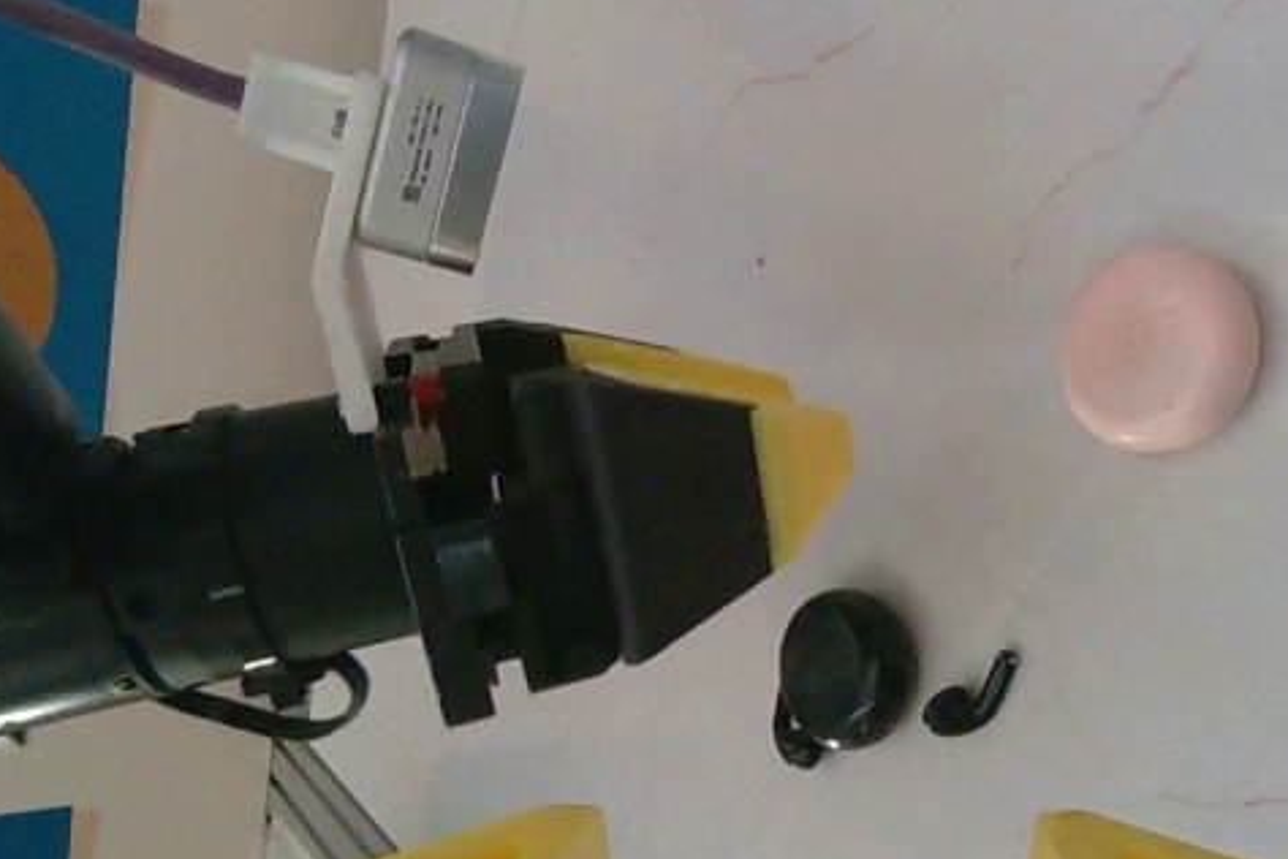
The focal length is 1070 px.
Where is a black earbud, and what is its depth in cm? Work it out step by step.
Pixel: (957, 713)
Opposite edges: (929, 729), (1016, 673)
Apparent size = sqrt((1016 - 929)**2 + (729 - 673)**2) = 103 px
Real size ~ 2.9 cm
Distance = focal length * real size / apparent size = 1070 * 2.9 / 103 = 30.1 cm
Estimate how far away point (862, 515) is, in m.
0.34
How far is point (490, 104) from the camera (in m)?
0.20
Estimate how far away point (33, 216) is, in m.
0.65
